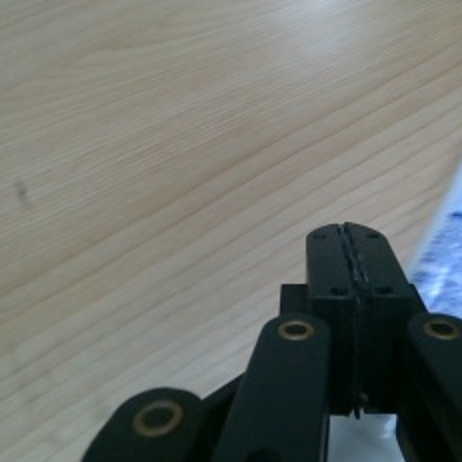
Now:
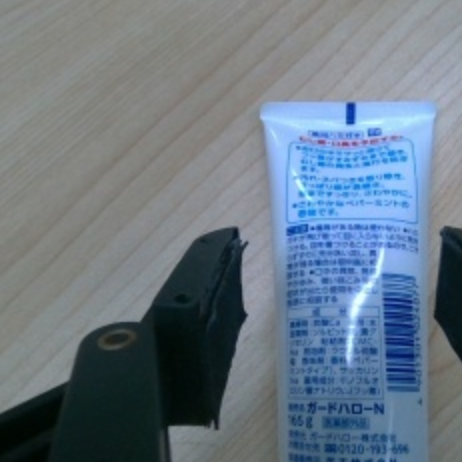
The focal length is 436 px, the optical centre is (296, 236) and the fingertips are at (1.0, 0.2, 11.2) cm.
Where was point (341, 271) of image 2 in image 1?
out of view
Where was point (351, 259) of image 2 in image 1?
out of view
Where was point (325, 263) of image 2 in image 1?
out of view
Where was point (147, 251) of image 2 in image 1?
[263, 232]
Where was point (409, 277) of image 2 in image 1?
out of view
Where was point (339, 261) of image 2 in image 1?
out of view
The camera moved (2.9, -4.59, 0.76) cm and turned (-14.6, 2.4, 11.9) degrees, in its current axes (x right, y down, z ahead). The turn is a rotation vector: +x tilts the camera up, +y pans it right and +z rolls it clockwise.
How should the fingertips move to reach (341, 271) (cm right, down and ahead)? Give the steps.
Match in image 1: out of view, so can't triangulate
Depth ≈ 12.4 cm
Right of the camera = (x - centre x) · depth / focal length = (341 - 296) · 12.4 / 436 = 1.3 cm
Down from the camera = (y - centre y) · depth / focal length = (271 - 236) · 12.4 / 436 = 1.0 cm
Offset = (right, down, depth) - fingertips = (1.3, 1.0, 12.4) - (1.0, 0.2, 11.2) = (0.3, 0.8, 1.2) cm
If I closed now, would that point be between the fingertips? maybe
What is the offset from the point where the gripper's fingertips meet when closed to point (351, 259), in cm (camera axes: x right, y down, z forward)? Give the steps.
Match in image 1: out of view, so can't triangulate
Depth ≈ 12.5 cm
Right of the camera = (x - centre x) · depth / focal length = (351 - 296) · 12.5 / 436 = 1.6 cm
Down from the camera = (y - centre y) · depth / focal length = (259 - 236) · 12.5 / 436 = 0.7 cm
Offset = (right, down, depth) - fingertips = (1.6, 0.7, 12.5) - (1.0, 0.2, 11.2) = (0.6, 0.5, 1.3) cm
If I closed now, would that point be between the fingertips? maybe
